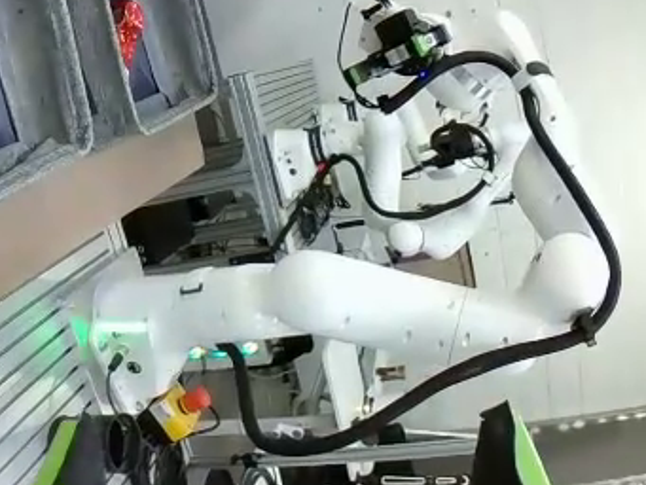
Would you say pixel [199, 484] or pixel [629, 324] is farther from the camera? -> It would be pixel [629, 324].
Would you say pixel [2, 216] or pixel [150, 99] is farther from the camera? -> My answer is pixel [150, 99].
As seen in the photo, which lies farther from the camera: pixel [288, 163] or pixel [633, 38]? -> Pixel [633, 38], I'd say.
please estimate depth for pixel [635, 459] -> About 3.73m.
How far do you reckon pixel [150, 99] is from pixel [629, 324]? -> I get 3.60m.
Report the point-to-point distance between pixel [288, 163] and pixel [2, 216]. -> About 1.54m apart.
